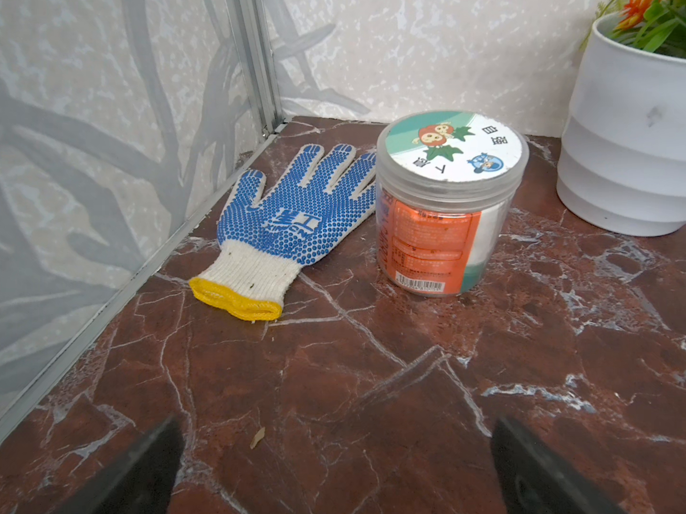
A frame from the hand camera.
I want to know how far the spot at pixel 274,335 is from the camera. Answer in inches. 8.1 inches from the camera.
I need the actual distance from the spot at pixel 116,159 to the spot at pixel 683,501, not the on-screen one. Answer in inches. Close to 16.4 inches.
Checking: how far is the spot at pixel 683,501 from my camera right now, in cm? About 14.3 centimetres.
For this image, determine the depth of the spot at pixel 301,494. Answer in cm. Depth: 15.0 centimetres.
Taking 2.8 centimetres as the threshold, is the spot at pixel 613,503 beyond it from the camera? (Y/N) Y
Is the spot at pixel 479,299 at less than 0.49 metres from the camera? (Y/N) Y
